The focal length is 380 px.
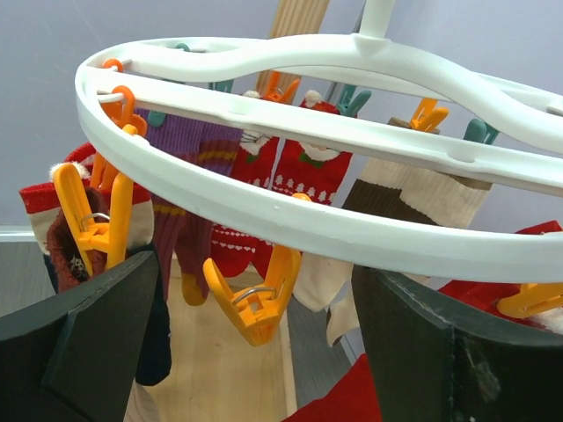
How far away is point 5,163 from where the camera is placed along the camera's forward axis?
0.593 m

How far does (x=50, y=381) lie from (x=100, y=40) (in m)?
0.570

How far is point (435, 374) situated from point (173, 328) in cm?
55.3

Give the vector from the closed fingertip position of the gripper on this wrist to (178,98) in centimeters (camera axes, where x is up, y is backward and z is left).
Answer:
(7.7, -4.1, 4.0)

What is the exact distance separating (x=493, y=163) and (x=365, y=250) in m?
0.090

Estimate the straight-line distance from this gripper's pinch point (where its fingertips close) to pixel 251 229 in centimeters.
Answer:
3.5

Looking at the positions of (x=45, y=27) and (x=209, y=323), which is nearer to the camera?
(x=45, y=27)

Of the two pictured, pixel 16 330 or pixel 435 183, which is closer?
pixel 16 330

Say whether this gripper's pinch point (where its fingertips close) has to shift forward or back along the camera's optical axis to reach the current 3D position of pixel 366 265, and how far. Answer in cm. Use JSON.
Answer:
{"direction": "back", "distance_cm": 3.1}

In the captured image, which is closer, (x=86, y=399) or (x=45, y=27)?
(x=86, y=399)

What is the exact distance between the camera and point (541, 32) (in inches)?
25.02

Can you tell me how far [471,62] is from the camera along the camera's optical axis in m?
0.649

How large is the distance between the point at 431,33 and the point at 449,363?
64.4cm

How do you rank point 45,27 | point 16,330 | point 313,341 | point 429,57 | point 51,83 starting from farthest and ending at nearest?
point 313,341 > point 51,83 > point 45,27 > point 429,57 > point 16,330

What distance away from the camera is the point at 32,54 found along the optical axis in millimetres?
507

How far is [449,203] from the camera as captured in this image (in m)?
0.370

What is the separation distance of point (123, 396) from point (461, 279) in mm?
108

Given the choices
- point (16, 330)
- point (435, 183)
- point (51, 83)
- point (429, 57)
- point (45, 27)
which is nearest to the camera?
point (16, 330)

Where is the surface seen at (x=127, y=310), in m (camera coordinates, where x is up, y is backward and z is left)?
(-0.031, -0.114, 0.048)

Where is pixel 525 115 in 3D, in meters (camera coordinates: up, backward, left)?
(0.051, -0.210, -0.130)

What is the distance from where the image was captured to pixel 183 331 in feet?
1.890

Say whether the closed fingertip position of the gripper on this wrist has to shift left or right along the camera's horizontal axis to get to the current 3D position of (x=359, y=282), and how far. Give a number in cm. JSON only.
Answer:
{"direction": "right", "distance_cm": 4.0}

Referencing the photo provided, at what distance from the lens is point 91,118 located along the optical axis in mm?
156

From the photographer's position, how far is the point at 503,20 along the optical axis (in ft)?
2.012

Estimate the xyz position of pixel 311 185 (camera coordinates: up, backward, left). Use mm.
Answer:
(30, -445, -34)

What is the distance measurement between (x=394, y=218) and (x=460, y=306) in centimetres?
32.1

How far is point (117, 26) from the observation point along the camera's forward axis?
0.519 m
